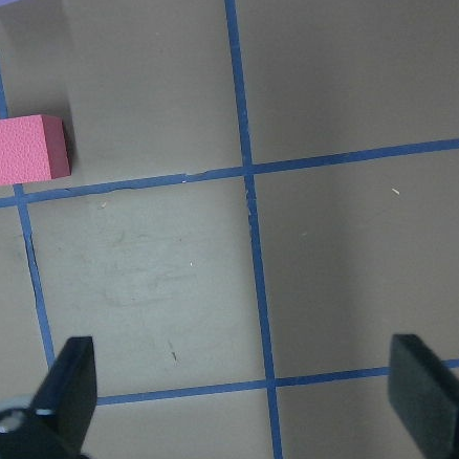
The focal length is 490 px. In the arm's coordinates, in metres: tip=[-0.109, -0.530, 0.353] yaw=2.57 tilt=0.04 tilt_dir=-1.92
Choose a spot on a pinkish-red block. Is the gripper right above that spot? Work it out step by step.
Pinkish-red block: pixel (24, 150)
Spot straight below the gripper: (228, 204)
Offset right in the picture: about -0.184 m
Offset up in the picture: about 0.059 m
Picture right, in the arm's axes = (cos(yaw), sin(yaw)) = (cos(2.57), sin(2.57)) = (-0.841, 0.541)
Picture up, in the arm's axes = (-sin(yaw), cos(yaw)) = (-0.541, -0.841)
Move = offset right * picture right + offset up * picture up = -0.184 * (-0.841, 0.541) + 0.059 * (-0.541, -0.841) = (0.123, -0.149) m
Goal = tip + move = (-0.109, -0.530) + (0.123, -0.149) = (0.014, -0.679) m
Distance to move = sqrt(0.123^2 + (-0.149)^2) = 0.193 m
Lined up (within 0.02 m)? 0.193 >= 0.02, so no
